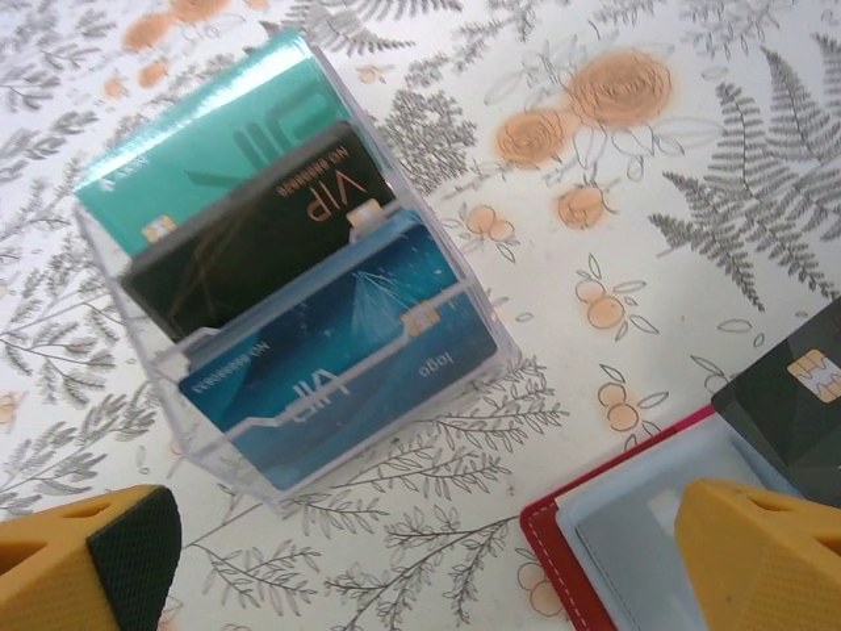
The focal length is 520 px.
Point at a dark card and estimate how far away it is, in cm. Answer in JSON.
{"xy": [795, 409], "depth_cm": 12.3}
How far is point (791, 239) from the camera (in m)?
0.18
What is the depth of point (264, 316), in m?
0.16
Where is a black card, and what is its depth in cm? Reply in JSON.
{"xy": [264, 237], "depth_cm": 16.7}
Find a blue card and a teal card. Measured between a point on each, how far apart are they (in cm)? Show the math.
Blue card: pixel (356, 347), depth ≈ 16.7 cm
Teal card: pixel (225, 146), depth ≈ 17.4 cm
Offset in the image plane ≈ 8.1 cm
Depth offset = 17.4 − 16.7 = 0.7 cm
Straight-line distance = √(offset in the image plane² + depth offset²) = √(8.1² + 0.7²) = 8.1 cm
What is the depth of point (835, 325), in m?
0.11
